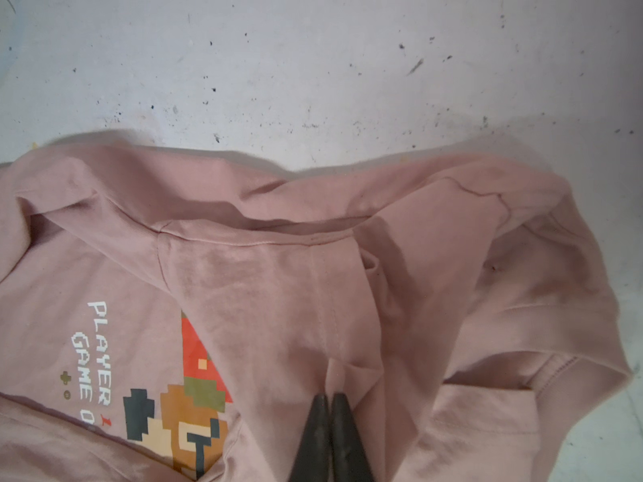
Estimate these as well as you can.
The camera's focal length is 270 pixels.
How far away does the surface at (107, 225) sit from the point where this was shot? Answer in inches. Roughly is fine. ~7 in
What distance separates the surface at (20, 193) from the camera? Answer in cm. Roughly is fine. ~20 cm
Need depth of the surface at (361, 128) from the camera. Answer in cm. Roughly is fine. ~17 cm
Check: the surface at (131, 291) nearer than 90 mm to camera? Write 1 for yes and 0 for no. 0
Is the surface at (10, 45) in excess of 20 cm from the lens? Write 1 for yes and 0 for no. 1
